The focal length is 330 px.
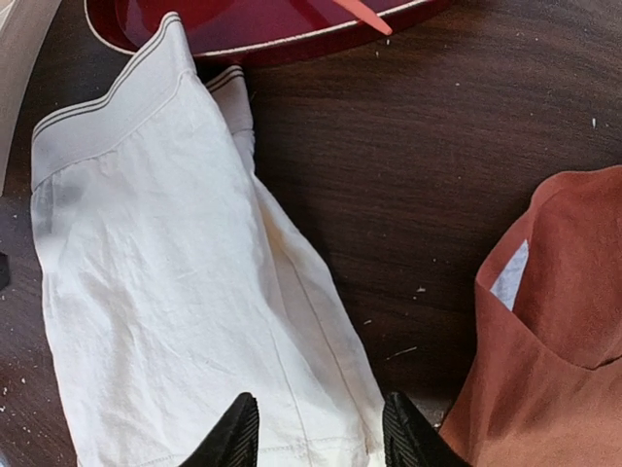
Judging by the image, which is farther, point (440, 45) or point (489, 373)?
point (440, 45)

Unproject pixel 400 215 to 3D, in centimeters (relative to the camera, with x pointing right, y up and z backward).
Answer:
(3.4, 0.6, -12.9)

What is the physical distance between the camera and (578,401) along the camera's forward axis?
0.096m

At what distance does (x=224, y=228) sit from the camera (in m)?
0.130

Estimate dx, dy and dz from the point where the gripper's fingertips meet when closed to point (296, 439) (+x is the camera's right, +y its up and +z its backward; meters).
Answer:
(-0.010, -0.034, -0.031)

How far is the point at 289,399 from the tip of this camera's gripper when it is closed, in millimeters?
37

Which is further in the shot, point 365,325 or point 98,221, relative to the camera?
point 98,221

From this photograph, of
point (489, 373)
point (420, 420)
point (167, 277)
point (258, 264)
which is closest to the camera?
point (420, 420)

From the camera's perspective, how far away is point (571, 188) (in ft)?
0.357

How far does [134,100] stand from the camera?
14.0 cm

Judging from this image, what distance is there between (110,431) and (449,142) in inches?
9.07

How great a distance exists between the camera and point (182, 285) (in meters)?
0.138

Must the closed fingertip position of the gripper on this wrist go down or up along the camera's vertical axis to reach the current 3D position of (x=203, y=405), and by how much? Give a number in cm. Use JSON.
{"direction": "down", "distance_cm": 2.6}

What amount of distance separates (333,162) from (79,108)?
15.2 cm

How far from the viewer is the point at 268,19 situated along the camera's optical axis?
146 mm

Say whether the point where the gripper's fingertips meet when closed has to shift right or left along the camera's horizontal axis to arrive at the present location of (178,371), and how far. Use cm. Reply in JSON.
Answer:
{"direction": "left", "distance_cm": 6.6}

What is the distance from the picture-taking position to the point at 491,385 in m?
0.093

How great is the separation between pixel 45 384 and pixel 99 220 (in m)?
0.144

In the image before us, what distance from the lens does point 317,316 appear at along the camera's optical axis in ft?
0.397

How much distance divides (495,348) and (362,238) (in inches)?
2.60

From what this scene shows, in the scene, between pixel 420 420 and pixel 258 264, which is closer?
pixel 420 420

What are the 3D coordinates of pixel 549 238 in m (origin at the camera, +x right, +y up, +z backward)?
(0.092, -0.003, -0.108)

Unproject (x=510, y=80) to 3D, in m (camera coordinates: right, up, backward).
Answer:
(0.089, 0.069, -0.122)

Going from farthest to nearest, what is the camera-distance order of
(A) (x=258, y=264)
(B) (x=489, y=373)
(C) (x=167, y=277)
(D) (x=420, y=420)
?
(C) (x=167, y=277), (A) (x=258, y=264), (B) (x=489, y=373), (D) (x=420, y=420)

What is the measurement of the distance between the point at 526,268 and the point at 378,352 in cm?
6.7

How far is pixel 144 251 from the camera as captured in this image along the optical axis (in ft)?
0.473

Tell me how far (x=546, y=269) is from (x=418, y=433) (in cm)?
8.4
